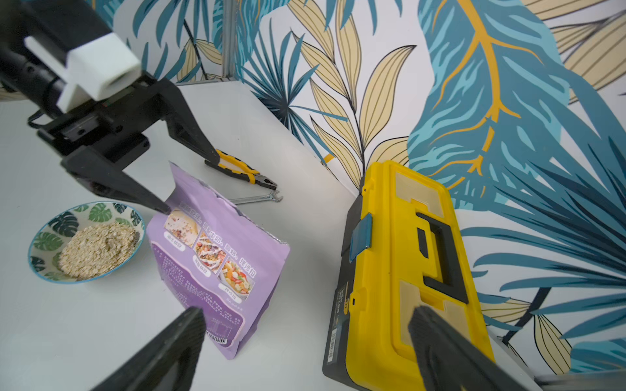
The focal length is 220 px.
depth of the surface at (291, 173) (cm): 59.8
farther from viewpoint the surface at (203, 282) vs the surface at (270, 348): surface at (270, 348)
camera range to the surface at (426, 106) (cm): 44.8
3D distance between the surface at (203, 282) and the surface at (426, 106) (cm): 48.7
